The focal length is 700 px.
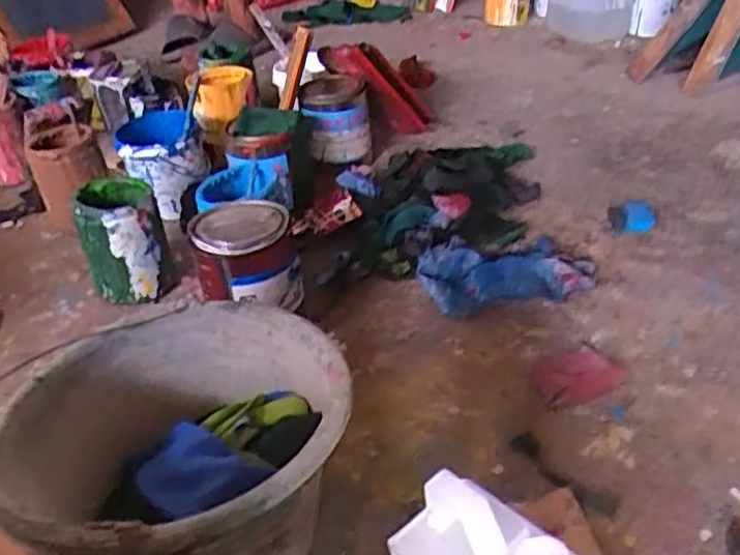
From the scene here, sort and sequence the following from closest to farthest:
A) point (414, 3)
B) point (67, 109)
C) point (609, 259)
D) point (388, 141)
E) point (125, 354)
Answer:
point (125, 354) → point (609, 259) → point (67, 109) → point (388, 141) → point (414, 3)

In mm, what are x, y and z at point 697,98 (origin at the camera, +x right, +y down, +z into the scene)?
(561, -306, 1197)

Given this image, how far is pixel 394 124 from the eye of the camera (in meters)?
1.168

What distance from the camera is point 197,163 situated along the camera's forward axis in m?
1.041

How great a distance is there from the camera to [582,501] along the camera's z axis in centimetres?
58.2

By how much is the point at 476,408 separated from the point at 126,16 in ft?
5.497

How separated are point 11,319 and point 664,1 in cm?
140.8

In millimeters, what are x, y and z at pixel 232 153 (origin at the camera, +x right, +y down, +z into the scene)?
(-189, -170, 959)

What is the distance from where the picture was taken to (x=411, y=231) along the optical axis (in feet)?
2.983

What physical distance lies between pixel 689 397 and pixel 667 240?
0.290 metres

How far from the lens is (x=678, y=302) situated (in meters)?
0.766

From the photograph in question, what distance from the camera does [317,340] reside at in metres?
0.553

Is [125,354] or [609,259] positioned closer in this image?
[125,354]

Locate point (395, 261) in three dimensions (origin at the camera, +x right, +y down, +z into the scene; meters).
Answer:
(0.032, -0.020, 0.864)

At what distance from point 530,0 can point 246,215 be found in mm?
1681

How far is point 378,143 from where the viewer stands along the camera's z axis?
3.858 feet

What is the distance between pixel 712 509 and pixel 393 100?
0.782 m

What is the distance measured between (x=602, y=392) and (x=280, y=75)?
77.0 centimetres

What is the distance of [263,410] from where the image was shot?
575 millimetres

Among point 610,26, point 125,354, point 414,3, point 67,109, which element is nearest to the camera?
point 125,354

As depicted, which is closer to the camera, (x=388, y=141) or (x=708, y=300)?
(x=708, y=300)

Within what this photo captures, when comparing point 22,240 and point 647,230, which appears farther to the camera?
point 22,240

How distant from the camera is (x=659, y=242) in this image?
2.871ft
